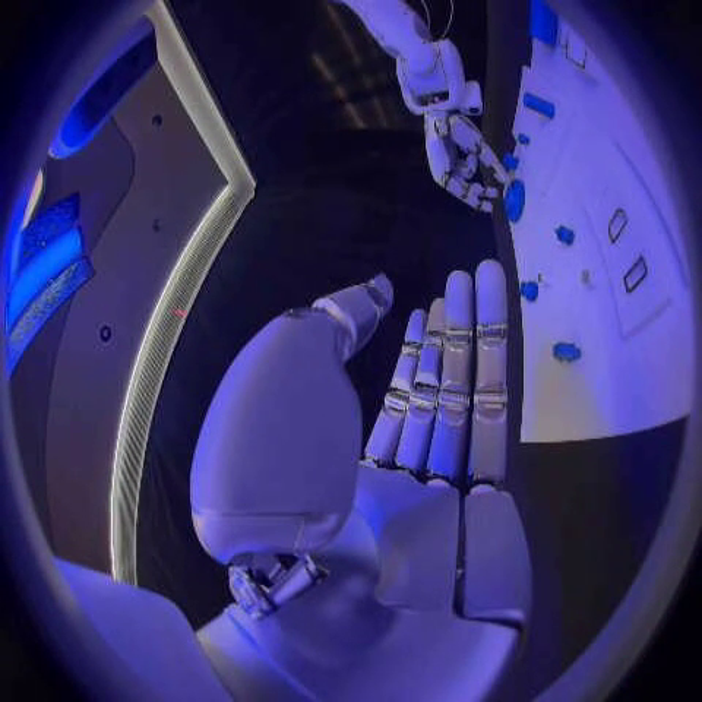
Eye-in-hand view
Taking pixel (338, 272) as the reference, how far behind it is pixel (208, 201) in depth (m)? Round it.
0.26 m
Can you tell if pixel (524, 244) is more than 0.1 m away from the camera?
yes
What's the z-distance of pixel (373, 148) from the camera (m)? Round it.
1.04 m
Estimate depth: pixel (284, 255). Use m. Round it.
0.94 m
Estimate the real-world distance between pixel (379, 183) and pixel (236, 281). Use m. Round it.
0.91 m
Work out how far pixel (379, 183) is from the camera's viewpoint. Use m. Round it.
0.95 m
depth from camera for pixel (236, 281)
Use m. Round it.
0.95 m
